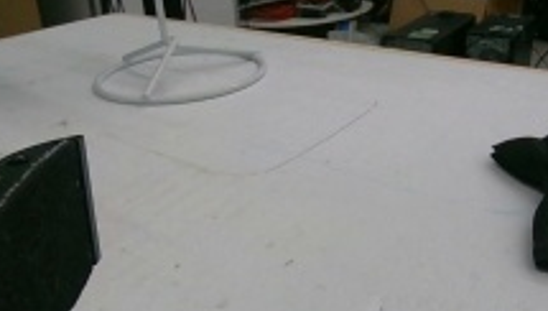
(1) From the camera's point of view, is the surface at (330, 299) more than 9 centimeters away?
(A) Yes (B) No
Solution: (A) Yes
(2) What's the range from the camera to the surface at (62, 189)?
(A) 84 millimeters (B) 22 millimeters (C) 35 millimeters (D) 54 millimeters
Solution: (A) 84 millimeters
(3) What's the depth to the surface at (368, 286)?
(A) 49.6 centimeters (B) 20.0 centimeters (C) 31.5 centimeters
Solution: (B) 20.0 centimeters
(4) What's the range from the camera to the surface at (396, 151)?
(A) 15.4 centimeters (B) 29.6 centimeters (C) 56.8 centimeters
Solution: (B) 29.6 centimeters
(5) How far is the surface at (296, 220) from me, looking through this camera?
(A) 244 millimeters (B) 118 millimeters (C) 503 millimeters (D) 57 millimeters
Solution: (A) 244 millimeters
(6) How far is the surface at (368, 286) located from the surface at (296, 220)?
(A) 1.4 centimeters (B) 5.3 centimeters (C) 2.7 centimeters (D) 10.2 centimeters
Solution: (B) 5.3 centimeters
